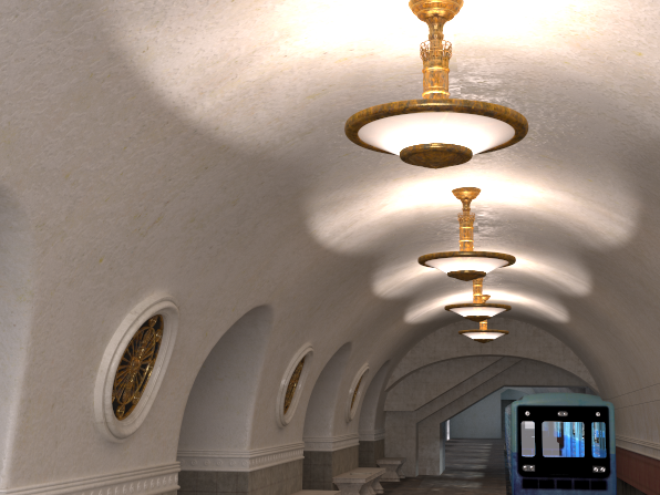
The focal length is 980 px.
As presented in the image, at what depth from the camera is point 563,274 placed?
47.3 feet

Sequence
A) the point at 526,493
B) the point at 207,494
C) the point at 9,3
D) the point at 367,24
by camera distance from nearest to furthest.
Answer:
the point at 9,3 → the point at 367,24 → the point at 207,494 → the point at 526,493

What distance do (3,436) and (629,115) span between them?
15.2 feet

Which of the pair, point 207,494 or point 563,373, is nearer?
point 207,494

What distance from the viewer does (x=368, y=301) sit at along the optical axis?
15.2 meters

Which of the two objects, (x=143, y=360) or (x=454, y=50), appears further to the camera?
(x=143, y=360)

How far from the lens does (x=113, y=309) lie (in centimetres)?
717

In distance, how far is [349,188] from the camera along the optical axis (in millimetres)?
9193

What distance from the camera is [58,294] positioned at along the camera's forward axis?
6286 millimetres

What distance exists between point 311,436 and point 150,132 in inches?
500

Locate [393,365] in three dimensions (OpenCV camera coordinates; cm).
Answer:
(155, 287, 2375)

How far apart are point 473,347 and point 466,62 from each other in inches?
718

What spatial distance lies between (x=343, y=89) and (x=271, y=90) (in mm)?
616

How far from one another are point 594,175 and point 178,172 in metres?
3.84

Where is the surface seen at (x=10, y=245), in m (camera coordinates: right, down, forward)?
(-1.83, -0.01, 5.71)

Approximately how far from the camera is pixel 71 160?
216 inches

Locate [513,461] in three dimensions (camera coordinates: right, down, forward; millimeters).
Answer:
(3877, 4520, 20610)

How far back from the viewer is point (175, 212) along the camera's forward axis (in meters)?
7.10

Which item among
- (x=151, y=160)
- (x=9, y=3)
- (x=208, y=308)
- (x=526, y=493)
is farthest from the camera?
(x=526, y=493)

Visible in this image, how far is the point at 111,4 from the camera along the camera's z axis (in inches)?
181

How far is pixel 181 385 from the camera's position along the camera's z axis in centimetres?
921

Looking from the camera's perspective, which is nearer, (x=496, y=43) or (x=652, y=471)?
(x=496, y=43)

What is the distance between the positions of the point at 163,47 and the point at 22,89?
0.81 metres
